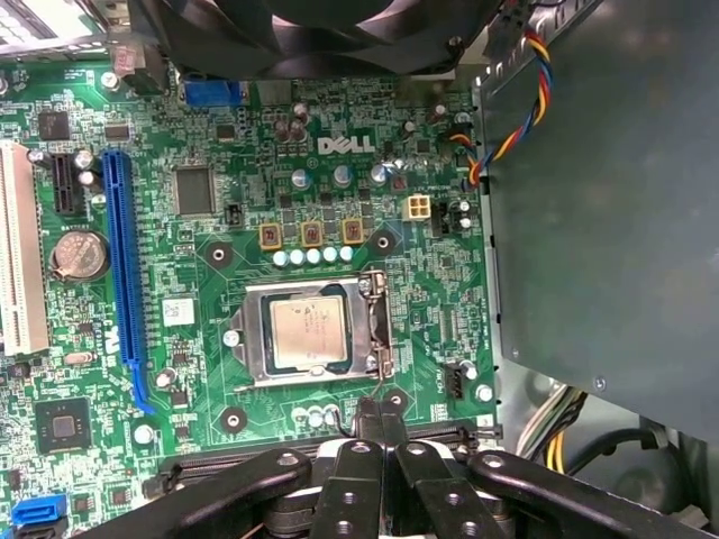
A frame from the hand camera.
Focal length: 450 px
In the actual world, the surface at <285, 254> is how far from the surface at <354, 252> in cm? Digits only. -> 3.2
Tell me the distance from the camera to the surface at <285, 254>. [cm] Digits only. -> 20.2
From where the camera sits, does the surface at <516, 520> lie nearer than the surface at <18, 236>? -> Yes
